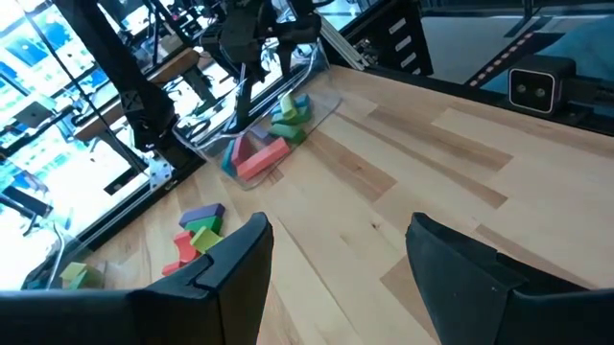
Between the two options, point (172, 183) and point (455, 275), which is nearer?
point (455, 275)

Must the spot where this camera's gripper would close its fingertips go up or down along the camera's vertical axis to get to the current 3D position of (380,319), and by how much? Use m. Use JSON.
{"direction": "down", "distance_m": 0.100}

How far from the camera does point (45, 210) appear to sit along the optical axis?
129.99 inches

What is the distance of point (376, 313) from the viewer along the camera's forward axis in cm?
26.1

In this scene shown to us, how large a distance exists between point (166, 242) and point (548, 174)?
1.642 feet

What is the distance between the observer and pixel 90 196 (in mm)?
3053

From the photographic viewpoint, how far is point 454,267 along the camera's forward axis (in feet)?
0.245

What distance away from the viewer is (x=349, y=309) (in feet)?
0.900

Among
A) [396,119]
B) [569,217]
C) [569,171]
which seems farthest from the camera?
[396,119]

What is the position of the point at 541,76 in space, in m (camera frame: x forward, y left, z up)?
(0.282, -0.212, 0.092)

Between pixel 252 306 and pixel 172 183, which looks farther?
pixel 172 183

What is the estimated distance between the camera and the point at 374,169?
1.244ft

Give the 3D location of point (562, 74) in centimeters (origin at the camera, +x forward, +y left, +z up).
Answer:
(27.3, -22.5, 9.1)

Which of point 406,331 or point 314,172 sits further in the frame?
point 314,172

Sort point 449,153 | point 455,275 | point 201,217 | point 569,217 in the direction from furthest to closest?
point 201,217 → point 449,153 → point 569,217 → point 455,275

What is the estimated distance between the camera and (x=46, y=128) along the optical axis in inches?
125.32

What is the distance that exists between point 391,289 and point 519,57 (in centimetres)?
181.8

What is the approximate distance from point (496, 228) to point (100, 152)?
4.240 metres

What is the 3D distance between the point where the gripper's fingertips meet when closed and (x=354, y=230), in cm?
22.8

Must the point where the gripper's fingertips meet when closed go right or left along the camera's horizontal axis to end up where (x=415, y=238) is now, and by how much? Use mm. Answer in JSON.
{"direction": "right", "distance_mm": 22}

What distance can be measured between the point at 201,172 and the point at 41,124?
364.5 cm

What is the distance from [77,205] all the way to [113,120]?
6.766 feet

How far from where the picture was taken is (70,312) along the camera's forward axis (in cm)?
3.6

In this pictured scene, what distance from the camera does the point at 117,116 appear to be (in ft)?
5.311

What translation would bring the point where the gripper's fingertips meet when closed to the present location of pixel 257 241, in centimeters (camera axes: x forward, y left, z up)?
(-2.7, 2.4, 0.1)

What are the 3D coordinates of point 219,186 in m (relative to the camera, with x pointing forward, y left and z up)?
(0.530, 0.155, -0.018)

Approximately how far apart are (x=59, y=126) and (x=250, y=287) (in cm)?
412.7
